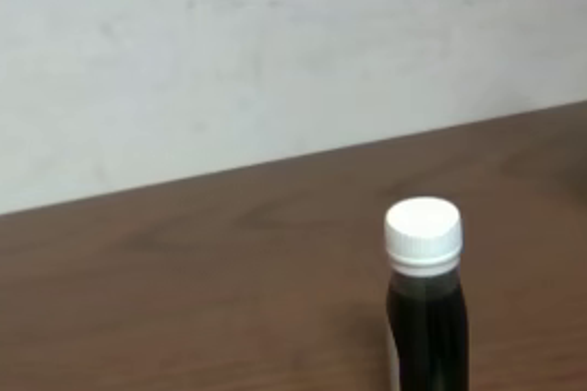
1. I'd like to know the width of the white cap @ (424, 219). Use mm.
30 millimeters.
2. Need depth of the white cap @ (424, 219) from the camera.
a. 57 millimeters b. 276 millimeters c. 126 millimeters d. 605 millimeters
b
